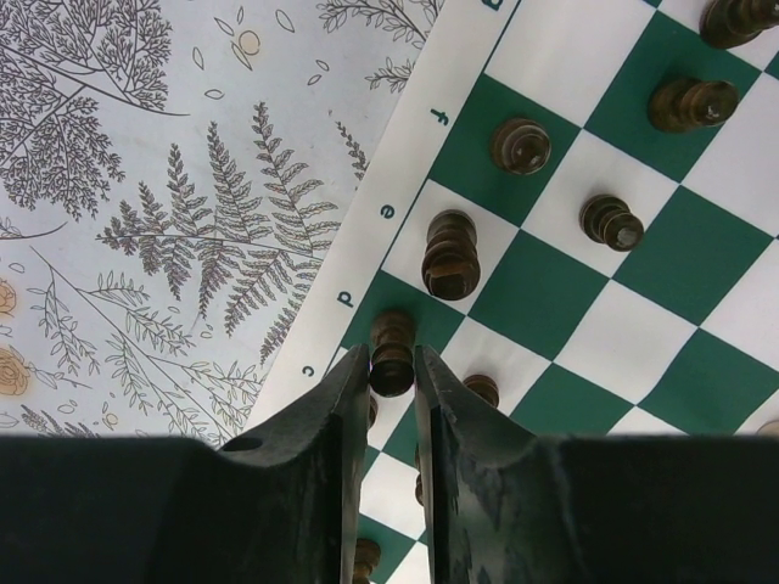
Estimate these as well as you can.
Does the right side of the frame lie nearer to the green-and-white checked chessboard at [597, 340] than the left side does?
A: no
B: yes
-> B
Suppose the image is mirrored across its horizontal midline. Is the green-and-white checked chessboard at [597, 340] then right or left of centre?
A: right
B: left
-> A
